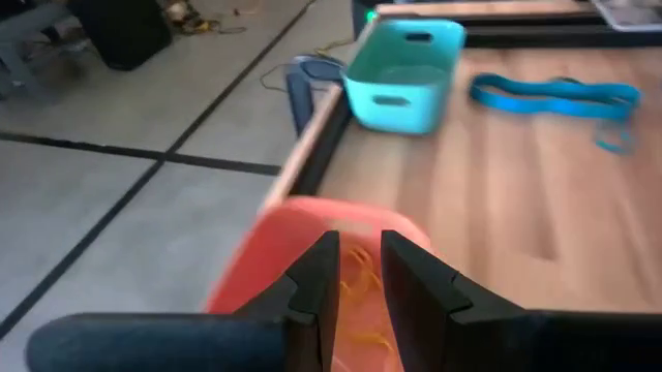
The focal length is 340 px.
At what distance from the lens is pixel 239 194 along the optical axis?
1562 millimetres

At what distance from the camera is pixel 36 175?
74.39 inches

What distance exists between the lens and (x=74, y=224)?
1558 mm

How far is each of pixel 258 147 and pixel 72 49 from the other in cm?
255.9

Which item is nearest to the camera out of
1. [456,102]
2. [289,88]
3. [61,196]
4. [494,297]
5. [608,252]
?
[494,297]

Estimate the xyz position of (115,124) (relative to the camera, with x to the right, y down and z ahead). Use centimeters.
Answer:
(-142.9, -42.2, 217.8)

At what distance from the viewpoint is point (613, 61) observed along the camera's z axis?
0.386m

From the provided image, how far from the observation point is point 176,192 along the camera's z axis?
1.624 m

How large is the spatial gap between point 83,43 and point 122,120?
1534 millimetres

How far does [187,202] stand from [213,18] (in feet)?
9.029

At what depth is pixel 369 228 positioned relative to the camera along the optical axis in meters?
0.204

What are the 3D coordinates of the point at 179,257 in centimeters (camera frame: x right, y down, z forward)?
(-61.9, 27.8, 134.4)

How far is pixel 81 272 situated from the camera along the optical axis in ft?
4.441

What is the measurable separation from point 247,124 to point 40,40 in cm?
251.3

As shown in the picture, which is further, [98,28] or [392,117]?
[98,28]

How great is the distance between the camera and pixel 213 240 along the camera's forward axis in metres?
1.388

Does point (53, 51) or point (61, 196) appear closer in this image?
point (61, 196)

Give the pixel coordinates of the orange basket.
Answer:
(311, 233)
